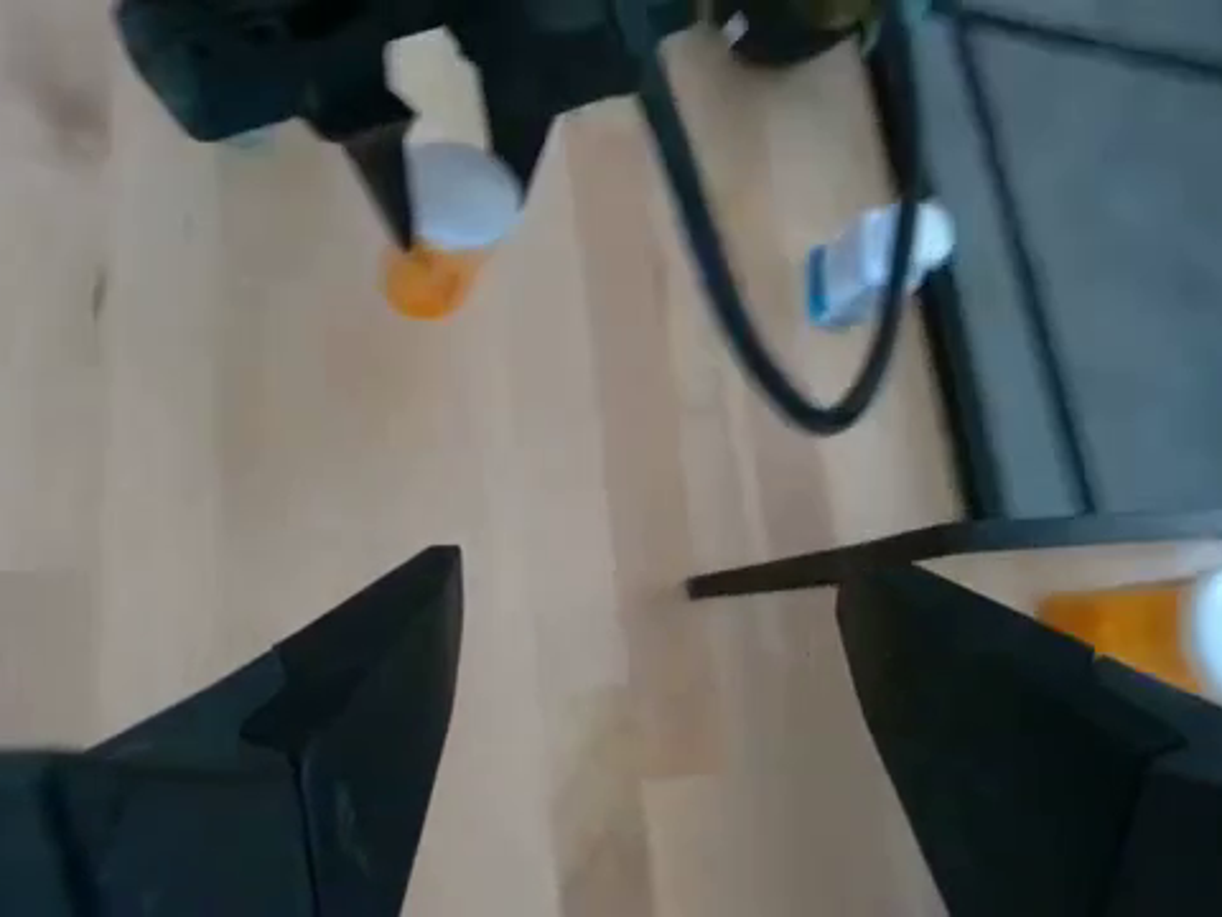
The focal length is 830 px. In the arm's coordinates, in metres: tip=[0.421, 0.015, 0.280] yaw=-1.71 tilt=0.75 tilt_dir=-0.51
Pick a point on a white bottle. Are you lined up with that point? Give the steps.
White bottle: pixel (846, 268)
Where the gripper would land if it went straight down: (385, 691)
Error right in the image ~ 0.238 m
Error up in the image ~ 0.237 m
Image right, in the arm's axes = (cos(yaw), sin(yaw)) = (cos(-1.71), sin(-1.71)) = (-0.139, -0.990)
Image up, in the arm's axes = (-sin(yaw), cos(yaw)) = (0.990, -0.139)
Move = error right * image right + error up * image up = 0.238 * (-0.139, -0.990) + 0.237 * (0.990, -0.139) = (0.202, -0.269) m
New position = tip + move = (0.421, 0.015) + (0.202, -0.269) = (0.623, -0.254) m
Distance to move = sqrt(0.202**2 + (-0.269)**2) = 0.336 m
Lined up (within 0.02 m)? 0.336 >= 0.02, so no
